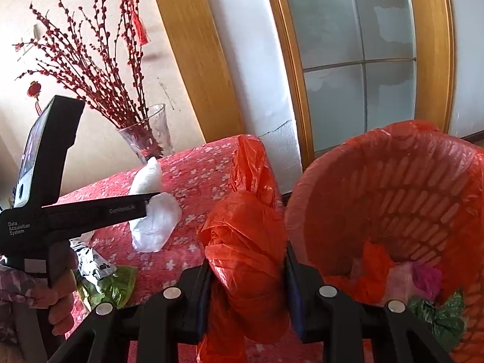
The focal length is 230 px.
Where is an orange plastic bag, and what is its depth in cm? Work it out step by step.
Location: (243, 233)
Opposite edges: (208, 260), (283, 261)
Size in the image = sqrt((283 - 208)**2 + (261 - 260)**2) = 75 px
Real size ~ 3.3 cm
Depth = focal length * real size / size in the image = 230 * 3.3 / 75 = 10.1 cm
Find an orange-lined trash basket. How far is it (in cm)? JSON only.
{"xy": [414, 188], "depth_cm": 25.4}
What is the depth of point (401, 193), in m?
0.266
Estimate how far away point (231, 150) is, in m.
0.314
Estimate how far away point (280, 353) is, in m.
0.112
